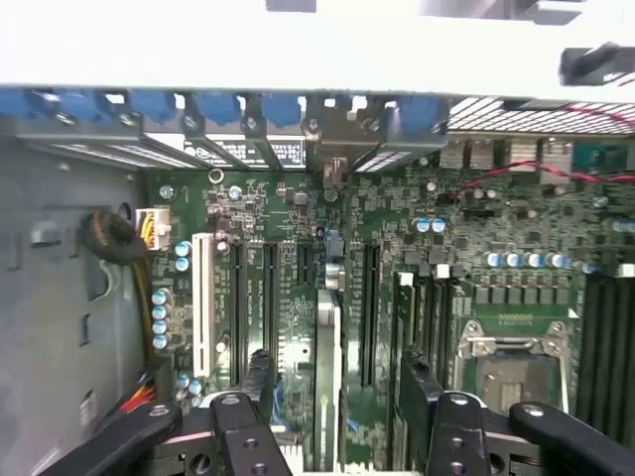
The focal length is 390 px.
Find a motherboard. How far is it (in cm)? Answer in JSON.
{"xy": [450, 258], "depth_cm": 24.5}
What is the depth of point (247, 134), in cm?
13.0
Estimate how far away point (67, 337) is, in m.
0.171
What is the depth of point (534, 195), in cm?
24.3
